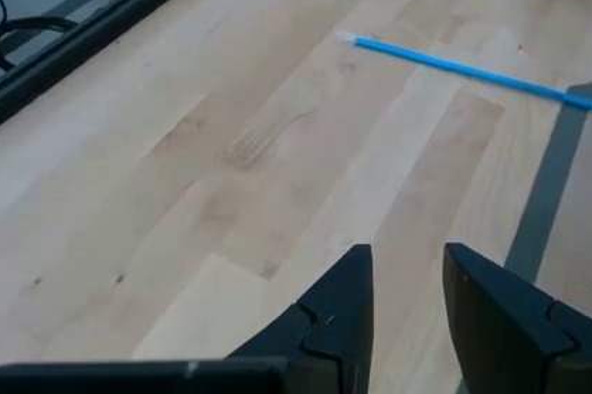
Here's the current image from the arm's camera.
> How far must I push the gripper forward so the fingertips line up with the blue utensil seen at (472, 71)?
Approx. 14.2 inches.
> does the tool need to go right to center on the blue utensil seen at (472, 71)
Yes.
